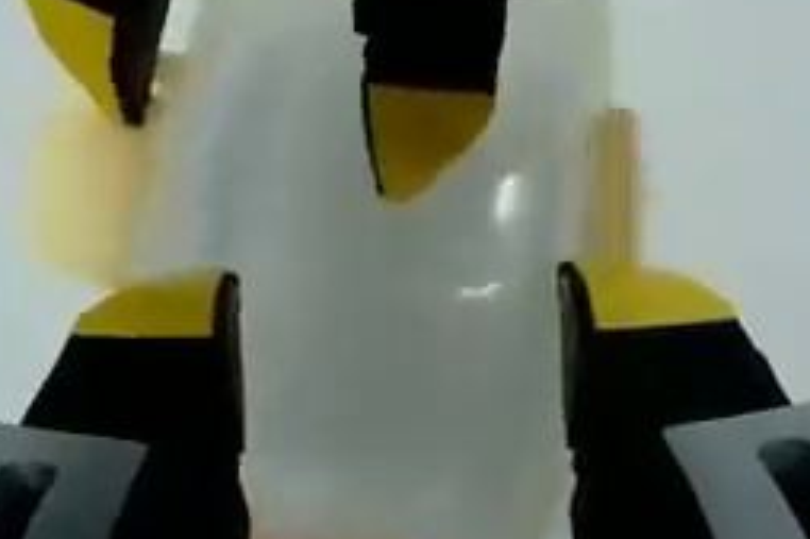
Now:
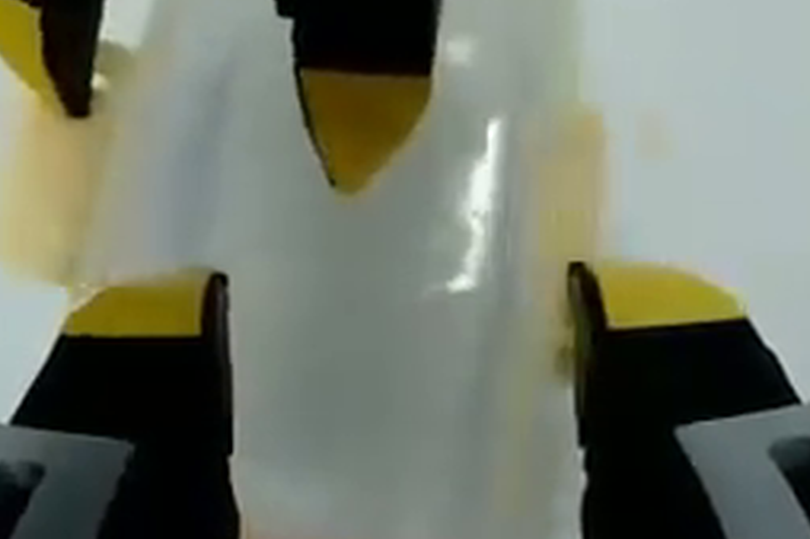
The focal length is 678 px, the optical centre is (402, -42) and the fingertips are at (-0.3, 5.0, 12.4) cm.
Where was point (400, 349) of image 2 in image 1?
[433, 351]
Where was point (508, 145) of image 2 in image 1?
[541, 154]
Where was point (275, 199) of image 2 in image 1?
[316, 204]
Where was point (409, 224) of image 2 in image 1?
[449, 231]
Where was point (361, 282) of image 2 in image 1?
[398, 286]
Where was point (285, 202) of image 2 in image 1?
[326, 208]
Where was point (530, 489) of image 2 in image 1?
[550, 488]
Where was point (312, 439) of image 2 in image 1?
[338, 439]
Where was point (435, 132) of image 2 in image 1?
[489, 145]
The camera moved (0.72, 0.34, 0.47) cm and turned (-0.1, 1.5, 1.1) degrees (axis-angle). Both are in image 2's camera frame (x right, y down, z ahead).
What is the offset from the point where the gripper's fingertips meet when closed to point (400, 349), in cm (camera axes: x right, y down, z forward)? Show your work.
Match in image 1: (433, 351)
Lens distortion: too large to triangulate
Depth: about 18.3 cm
Right of the camera: about -0.1 cm
Down from the camera: about 12.0 cm
From the fingertips = (right, down, depth) - fingertips = (-0.1, 12.0, 18.3) - (-0.3, 5.0, 12.4) = (0.2, 7.0, 5.9) cm
Between the fingers? no
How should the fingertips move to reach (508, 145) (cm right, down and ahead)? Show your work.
Match in image 1: (541, 154)
Lens distortion: too large to triangulate
Depth: about 21.6 cm
Right of the camera: about 3.5 cm
Down from the camera: about 6.2 cm
From the fingertips = (right, down, depth) - fingertips = (3.5, 6.2, 21.6) - (-0.3, 5.0, 12.4) = (3.8, 1.2, 9.2) cm
Between the fingers? no
